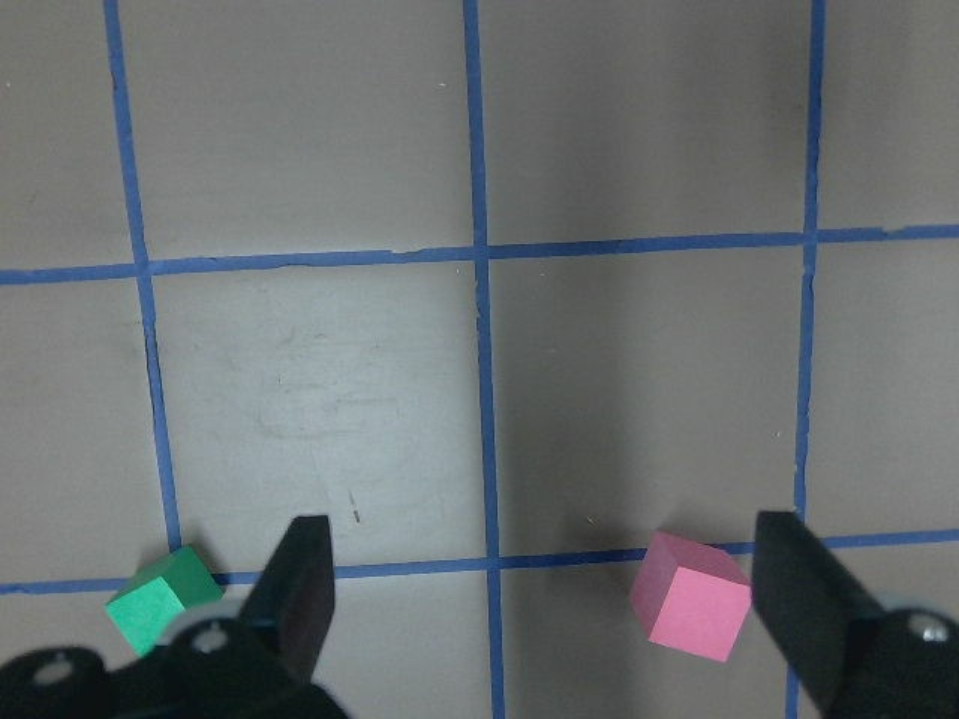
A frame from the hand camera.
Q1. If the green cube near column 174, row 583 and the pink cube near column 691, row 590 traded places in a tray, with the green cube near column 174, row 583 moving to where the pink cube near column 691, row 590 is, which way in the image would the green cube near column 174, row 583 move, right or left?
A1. right

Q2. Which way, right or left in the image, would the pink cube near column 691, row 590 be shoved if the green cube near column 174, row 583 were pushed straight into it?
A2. right

